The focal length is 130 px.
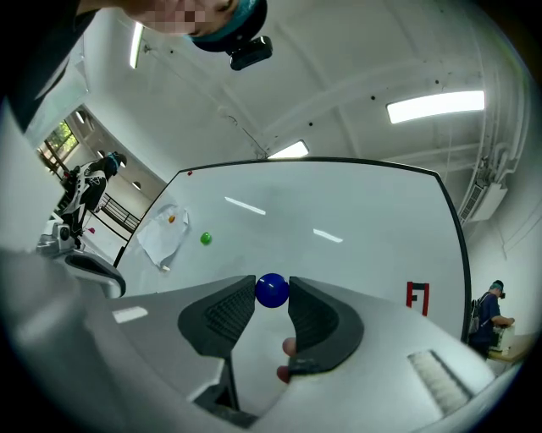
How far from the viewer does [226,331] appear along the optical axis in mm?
62

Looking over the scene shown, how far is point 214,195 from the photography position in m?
0.398

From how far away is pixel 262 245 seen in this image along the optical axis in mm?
244

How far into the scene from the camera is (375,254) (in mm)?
171

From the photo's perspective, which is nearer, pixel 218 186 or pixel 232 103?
pixel 218 186

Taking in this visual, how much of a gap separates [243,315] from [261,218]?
0.694ft

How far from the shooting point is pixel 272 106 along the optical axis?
5.728ft

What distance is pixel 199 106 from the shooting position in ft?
5.052

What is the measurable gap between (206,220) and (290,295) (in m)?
0.319

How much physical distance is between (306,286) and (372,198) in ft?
0.812

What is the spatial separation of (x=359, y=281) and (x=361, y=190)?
0.622 ft

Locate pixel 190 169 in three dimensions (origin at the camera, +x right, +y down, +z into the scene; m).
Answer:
(-0.483, -0.270, 0.652)

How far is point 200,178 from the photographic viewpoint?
523 millimetres

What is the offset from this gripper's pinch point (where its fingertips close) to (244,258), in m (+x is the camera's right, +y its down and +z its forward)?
(-0.048, 0.031, 0.133)

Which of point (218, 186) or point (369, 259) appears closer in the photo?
point (369, 259)

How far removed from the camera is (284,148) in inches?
61.34

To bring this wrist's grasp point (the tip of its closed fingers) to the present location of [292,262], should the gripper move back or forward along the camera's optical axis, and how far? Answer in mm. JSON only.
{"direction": "forward", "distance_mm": 102}

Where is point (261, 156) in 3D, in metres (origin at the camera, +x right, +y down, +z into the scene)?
(-0.190, -0.999, 2.027)

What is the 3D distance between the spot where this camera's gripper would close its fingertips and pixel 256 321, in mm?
130

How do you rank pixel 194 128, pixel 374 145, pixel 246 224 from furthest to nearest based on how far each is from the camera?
1. pixel 194 128
2. pixel 374 145
3. pixel 246 224

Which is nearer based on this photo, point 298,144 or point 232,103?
point 298,144

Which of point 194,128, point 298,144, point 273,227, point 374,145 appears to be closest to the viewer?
point 273,227

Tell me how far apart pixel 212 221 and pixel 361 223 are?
346mm

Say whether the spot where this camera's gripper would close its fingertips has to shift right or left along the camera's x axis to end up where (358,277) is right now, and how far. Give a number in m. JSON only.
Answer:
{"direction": "right", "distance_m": 0.138}

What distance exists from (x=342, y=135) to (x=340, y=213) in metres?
2.183

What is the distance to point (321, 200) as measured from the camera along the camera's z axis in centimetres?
26.4

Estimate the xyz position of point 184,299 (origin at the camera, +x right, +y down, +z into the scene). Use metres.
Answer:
(-0.046, 0.044, 0.051)
